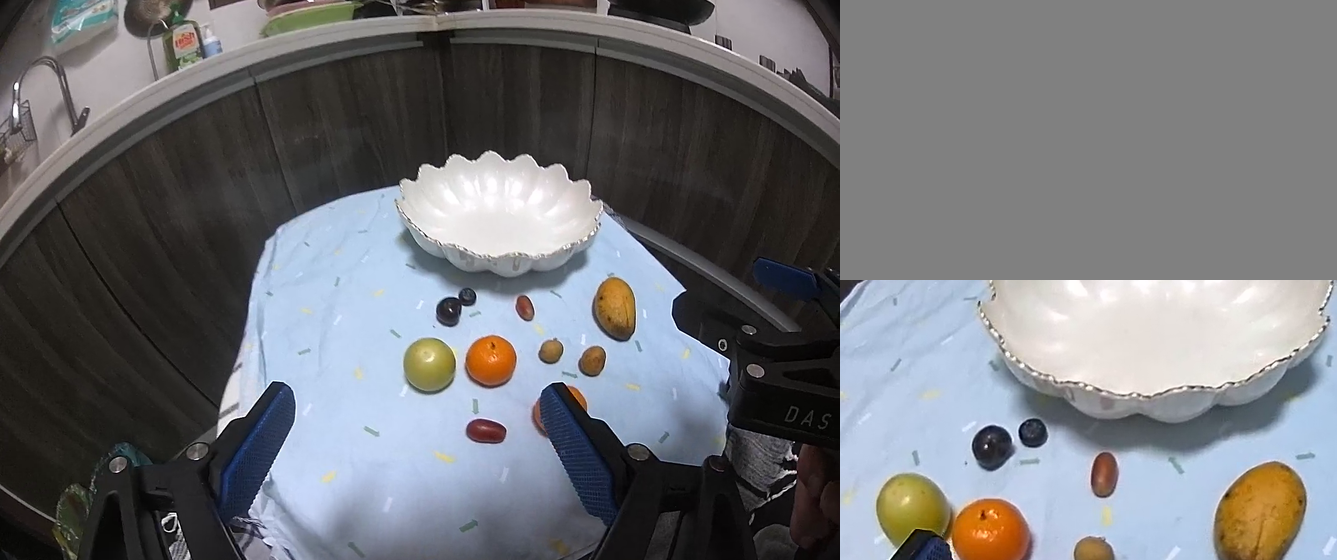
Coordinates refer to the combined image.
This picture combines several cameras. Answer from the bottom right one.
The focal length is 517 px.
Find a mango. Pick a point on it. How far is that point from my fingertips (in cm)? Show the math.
Where the fingertips would meet: pixel (1168, 523), depth ≈ 12.9 cm
Mango: pixel (1259, 532), depth ≈ 27.5 cm
Ahead = object depth - fingertip depth = 27.5 - 12.9 = 14.6 cm
Right of the fingertips ≈ 5.2 cm
Down from the fingertips ≈ 4.7 cm
Straight-line distance = √(ahead² + right² + down²) = √(14.6² + 5.2² + 4.7²) = 16.2 cm
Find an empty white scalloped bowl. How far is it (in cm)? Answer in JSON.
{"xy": [1157, 317], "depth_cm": 47.3}
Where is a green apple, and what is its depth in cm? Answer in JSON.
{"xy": [912, 507], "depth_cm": 27.6}
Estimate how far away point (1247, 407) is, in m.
0.390
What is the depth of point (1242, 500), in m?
0.289
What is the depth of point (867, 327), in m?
0.467
